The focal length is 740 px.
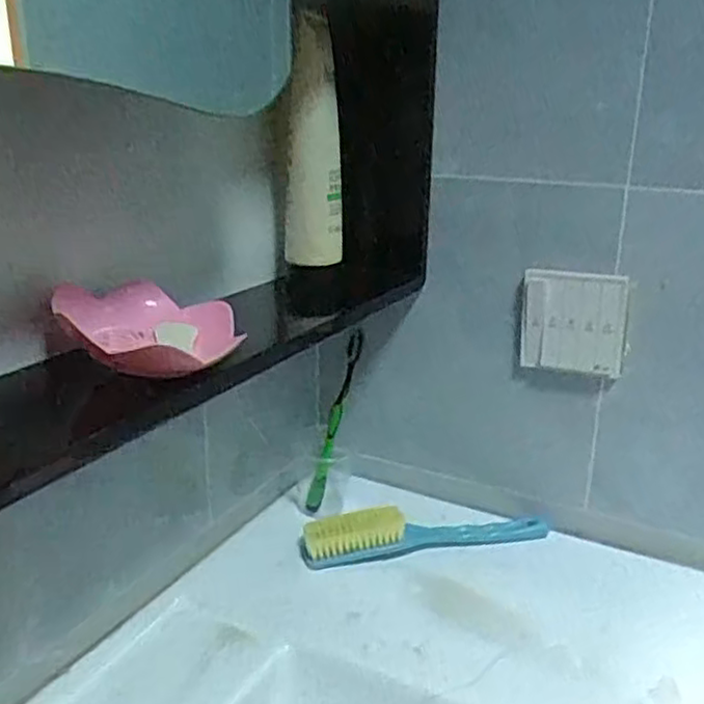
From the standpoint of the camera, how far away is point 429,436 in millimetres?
784

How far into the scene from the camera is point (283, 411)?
730 mm

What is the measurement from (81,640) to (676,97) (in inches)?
24.17

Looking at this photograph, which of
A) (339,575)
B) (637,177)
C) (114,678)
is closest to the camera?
(114,678)

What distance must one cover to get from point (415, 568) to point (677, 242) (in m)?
0.353

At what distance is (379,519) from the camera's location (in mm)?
670

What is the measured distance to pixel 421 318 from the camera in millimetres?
727

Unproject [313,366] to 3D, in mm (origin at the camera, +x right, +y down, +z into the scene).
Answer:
(-38, 14, 722)

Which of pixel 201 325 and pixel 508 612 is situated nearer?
pixel 201 325

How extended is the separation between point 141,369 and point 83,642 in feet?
0.846

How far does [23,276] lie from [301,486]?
0.415 meters

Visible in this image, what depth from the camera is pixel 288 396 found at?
0.723 metres

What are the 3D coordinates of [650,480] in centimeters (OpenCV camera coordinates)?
(26.3, 11.3, 65.2)

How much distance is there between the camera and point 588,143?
0.617 metres

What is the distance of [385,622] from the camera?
0.591 metres

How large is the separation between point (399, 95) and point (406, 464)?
37.0cm

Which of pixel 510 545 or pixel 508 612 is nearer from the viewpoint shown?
pixel 508 612

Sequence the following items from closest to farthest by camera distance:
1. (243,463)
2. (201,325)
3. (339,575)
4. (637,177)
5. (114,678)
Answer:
1. (201,325)
2. (114,678)
3. (637,177)
4. (339,575)
5. (243,463)

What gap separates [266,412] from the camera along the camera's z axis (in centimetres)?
71.3

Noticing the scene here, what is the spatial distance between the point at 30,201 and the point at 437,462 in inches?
18.98

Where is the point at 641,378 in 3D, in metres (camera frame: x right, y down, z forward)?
(0.247, 0.023, 0.634)

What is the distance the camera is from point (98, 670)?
53.3 centimetres
